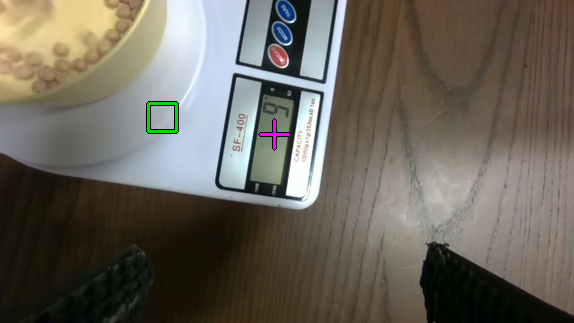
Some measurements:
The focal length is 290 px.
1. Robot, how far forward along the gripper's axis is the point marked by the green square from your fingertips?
Approximately 8.1 centimeters.
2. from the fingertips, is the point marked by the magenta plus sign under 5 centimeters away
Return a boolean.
False
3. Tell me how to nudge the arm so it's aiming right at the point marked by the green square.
6.8 centimeters to the left, then 2.5 centimeters up.
